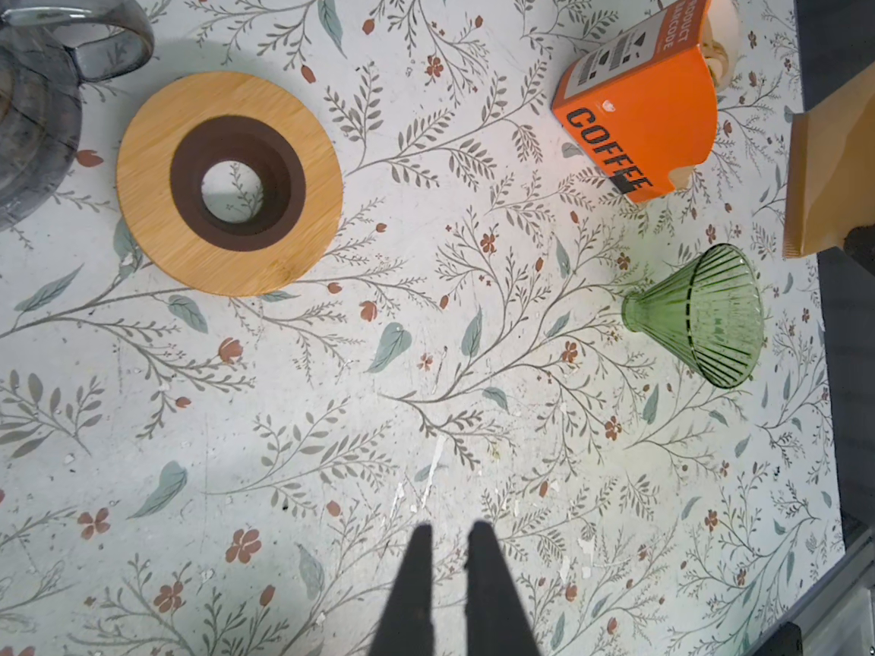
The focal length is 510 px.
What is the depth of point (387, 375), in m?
0.31
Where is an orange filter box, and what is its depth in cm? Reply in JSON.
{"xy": [636, 106], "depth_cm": 34.1}
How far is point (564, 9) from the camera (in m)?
0.40
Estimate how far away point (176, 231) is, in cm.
22.7
